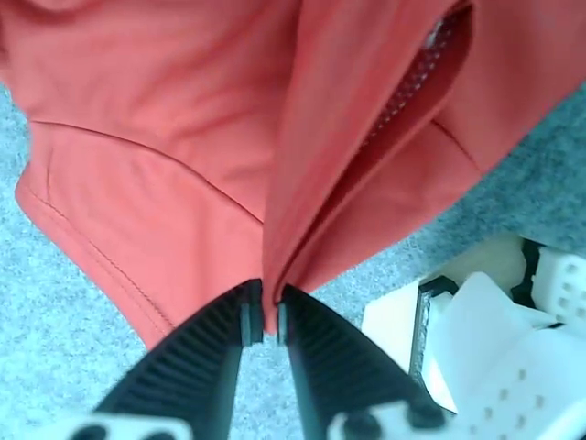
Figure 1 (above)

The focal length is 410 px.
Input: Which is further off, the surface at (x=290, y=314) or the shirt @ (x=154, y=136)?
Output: The shirt @ (x=154, y=136)
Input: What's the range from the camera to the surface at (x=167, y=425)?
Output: Roughly 7.4 centimetres
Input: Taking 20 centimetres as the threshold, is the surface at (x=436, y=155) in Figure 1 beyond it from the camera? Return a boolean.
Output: False
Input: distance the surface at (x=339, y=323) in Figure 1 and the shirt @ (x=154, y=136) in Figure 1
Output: Roughly 12.0 centimetres
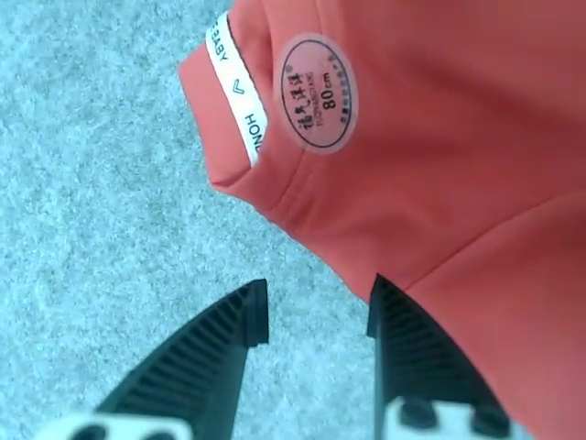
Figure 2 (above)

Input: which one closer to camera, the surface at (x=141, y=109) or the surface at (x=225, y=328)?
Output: The surface at (x=225, y=328)
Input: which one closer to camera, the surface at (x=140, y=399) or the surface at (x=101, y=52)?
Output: The surface at (x=140, y=399)
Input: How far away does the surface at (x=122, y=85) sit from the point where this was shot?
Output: Roughly 17.9 centimetres
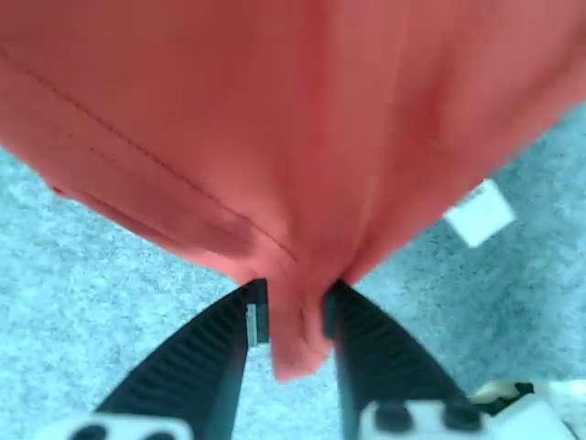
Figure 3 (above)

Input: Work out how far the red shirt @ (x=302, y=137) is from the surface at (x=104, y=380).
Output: Roughly 13.3 centimetres
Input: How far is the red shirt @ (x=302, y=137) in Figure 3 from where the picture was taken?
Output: Roughly 12.6 centimetres
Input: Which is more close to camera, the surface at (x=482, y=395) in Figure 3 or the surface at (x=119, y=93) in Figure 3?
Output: The surface at (x=119, y=93) in Figure 3
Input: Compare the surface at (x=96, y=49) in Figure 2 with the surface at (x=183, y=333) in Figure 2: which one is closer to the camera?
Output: The surface at (x=183, y=333) in Figure 2
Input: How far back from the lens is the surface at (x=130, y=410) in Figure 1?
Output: Roughly 7.8 centimetres
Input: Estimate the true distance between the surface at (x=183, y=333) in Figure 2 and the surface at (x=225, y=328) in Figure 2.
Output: Roughly 1.1 centimetres
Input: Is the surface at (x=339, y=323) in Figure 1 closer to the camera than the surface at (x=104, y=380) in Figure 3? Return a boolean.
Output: True
